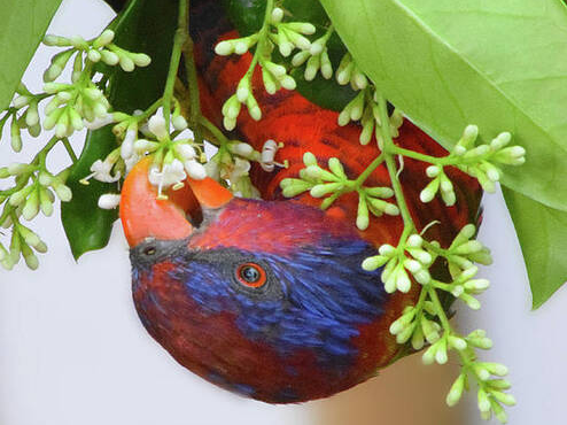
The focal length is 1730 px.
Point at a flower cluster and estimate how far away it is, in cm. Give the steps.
Location: (434, 314)
Edges: (411, 233), (501, 419)
Size in pixels = sqrt((501 - 411)**2 + (419 - 233)**2) = 207 px
Physical size ~ 3.7 cm
Depth = focal length * physical size / size in pixels = 1730 * 3.7 / 207 = 30.9 cm
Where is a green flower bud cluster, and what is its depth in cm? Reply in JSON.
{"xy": [32, 174], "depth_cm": 32.3}
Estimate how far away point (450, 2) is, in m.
0.289
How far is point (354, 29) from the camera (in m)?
0.290
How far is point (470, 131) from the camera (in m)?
0.286
